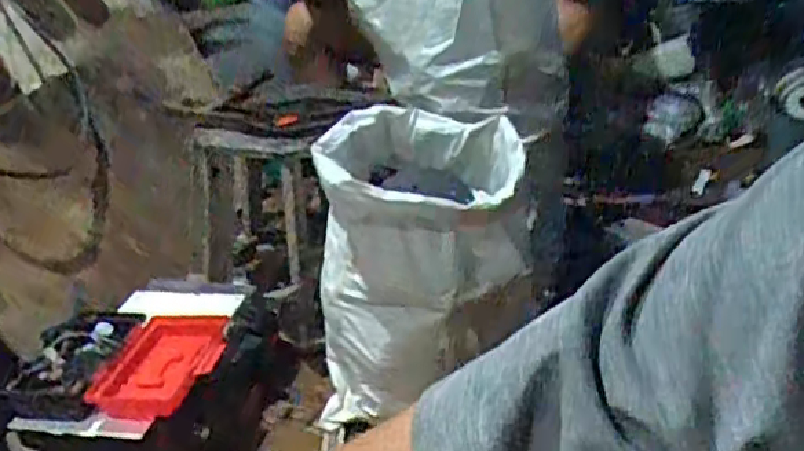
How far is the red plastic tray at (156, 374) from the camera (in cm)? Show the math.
Endpoints: (202, 315), (116, 418)
Real span ~ 18.9 cm
Span in pixels = sqrt((202 - 116)**2 + (418 - 315)**2) = 134 px
Focal length ~ 810 px
Distance from the camera = focal length * real span / span in pixels = 810 * 18.9 / 134 = 114.2 cm
